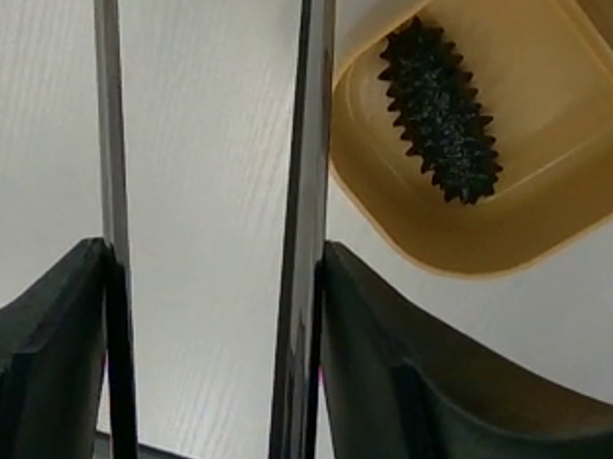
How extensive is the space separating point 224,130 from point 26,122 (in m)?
0.084

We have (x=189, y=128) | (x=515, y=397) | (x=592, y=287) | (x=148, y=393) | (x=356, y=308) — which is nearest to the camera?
(x=515, y=397)

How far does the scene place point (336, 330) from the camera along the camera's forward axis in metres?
0.126

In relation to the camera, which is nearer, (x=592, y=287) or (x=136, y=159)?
(x=136, y=159)

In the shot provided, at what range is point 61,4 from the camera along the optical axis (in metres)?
0.285

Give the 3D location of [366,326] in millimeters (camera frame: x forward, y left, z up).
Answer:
(103, -7, -12)

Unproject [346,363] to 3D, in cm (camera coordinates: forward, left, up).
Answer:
(11.6, -0.6, -1.9)

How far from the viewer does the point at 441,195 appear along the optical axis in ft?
1.013

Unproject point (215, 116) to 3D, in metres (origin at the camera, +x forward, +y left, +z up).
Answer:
(0.306, 0.037, 0.046)

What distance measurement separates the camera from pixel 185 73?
29.8 cm

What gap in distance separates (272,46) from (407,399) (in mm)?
228

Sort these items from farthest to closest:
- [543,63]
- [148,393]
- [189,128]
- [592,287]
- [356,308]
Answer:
1. [148,393]
2. [592,287]
3. [189,128]
4. [543,63]
5. [356,308]

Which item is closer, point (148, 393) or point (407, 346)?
point (407, 346)

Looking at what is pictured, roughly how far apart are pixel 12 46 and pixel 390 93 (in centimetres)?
15.1

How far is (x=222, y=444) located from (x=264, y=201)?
13.9cm

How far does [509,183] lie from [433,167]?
0.035 m

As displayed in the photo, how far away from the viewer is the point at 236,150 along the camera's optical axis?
0.313 meters

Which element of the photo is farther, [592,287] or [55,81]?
[592,287]

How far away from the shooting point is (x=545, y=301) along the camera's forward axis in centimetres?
34.2

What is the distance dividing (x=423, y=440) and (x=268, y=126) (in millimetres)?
241

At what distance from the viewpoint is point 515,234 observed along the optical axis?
29.7cm

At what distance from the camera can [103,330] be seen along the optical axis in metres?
0.135

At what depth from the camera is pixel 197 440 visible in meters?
0.392
